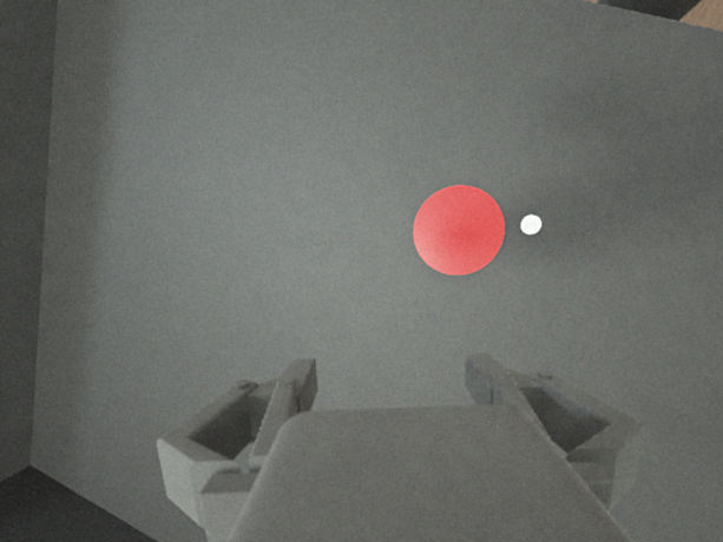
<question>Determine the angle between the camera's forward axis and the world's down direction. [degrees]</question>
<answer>17°</answer>
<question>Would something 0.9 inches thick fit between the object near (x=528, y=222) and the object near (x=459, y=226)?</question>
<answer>Nope</answer>
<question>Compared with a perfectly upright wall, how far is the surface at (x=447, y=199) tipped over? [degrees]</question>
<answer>90°</answer>
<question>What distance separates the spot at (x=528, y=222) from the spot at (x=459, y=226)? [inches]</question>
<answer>2.8 inches</answer>
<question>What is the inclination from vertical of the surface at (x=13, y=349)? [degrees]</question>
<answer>0°</answer>
